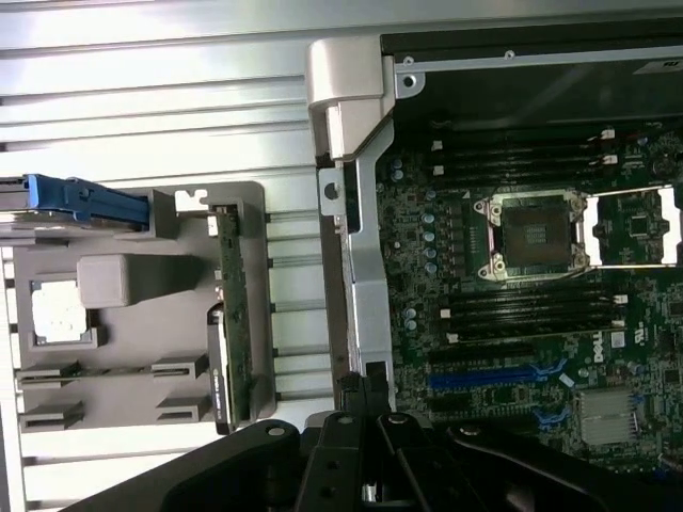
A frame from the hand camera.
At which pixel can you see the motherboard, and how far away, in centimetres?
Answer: <512, 321>, 35.6 centimetres
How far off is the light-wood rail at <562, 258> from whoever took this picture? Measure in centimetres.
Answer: light-wood rail not found
